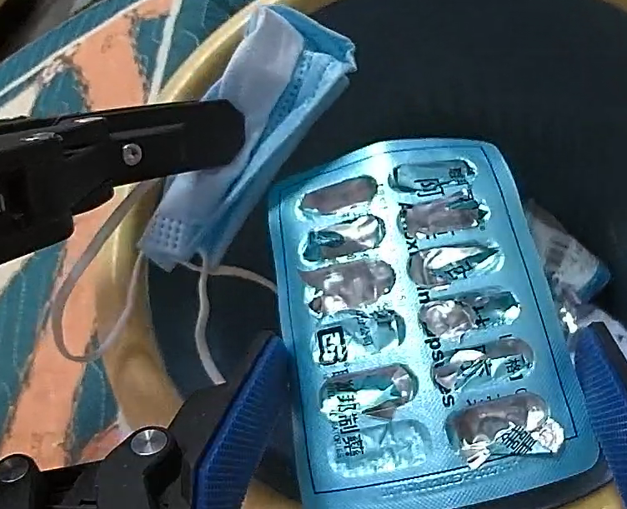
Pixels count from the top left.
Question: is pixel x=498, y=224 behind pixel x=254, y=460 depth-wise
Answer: Yep

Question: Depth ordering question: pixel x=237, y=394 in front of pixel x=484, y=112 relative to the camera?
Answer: Yep

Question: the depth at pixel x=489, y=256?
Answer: 11.7 cm

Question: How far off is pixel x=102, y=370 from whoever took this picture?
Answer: 20.0 cm

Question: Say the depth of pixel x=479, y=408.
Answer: 10.3 cm

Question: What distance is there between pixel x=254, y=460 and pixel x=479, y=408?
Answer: 4.8 cm

